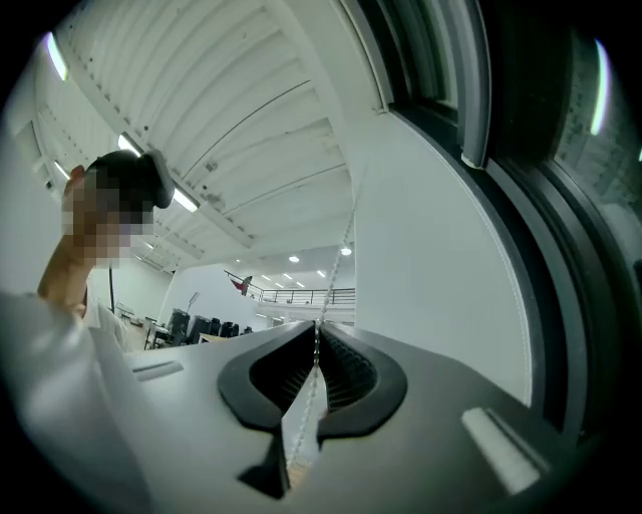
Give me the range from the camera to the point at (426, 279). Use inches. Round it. 7 inches
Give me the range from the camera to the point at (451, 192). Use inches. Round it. 8 inches
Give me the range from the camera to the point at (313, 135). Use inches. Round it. 39 inches
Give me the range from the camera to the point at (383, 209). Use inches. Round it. 10 inches
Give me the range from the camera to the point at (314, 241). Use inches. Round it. 72 inches
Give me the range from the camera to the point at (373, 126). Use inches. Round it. 18 inches
